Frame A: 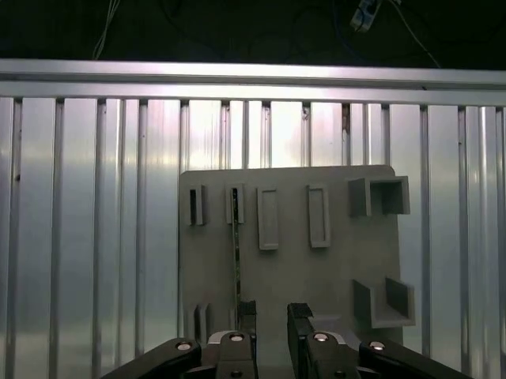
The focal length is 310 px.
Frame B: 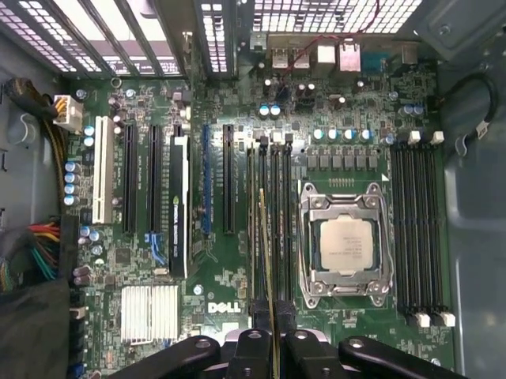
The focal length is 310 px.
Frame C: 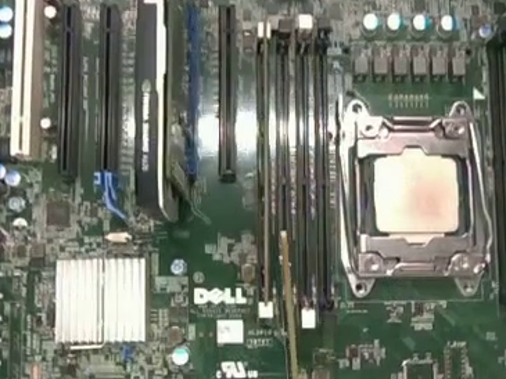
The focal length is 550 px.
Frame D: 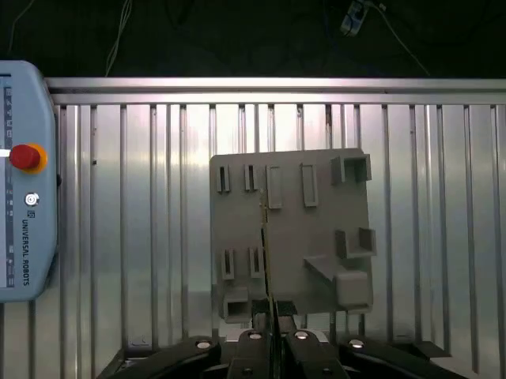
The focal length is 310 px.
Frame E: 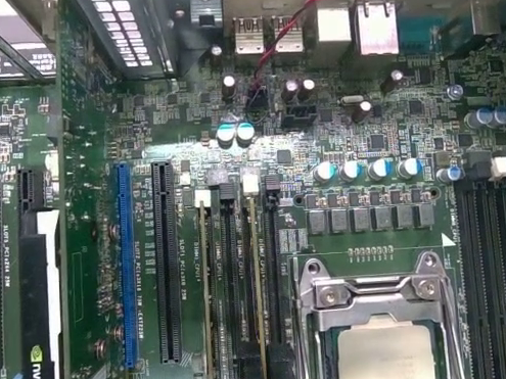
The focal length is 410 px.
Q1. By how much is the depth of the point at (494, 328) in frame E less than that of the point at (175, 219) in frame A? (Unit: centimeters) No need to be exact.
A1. 11 cm

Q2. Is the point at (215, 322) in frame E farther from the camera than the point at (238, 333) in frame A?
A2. Yes

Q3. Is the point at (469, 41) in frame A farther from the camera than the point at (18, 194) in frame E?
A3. Yes

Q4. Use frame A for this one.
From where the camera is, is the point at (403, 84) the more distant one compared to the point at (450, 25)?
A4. No

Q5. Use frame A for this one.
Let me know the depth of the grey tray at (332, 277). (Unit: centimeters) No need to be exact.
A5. 29 cm

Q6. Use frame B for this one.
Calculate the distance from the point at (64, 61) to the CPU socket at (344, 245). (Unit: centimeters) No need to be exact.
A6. 26 cm

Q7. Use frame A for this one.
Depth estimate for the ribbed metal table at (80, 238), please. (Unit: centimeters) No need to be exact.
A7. 29 cm

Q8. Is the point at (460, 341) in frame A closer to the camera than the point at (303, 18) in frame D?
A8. Yes

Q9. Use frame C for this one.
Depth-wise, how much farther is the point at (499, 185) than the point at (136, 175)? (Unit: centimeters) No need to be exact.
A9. 7 cm

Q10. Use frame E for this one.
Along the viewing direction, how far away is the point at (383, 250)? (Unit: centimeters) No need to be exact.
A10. 19 cm

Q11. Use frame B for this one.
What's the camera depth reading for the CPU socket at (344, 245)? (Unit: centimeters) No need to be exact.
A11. 25 cm

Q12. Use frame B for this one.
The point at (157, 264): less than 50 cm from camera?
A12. Yes

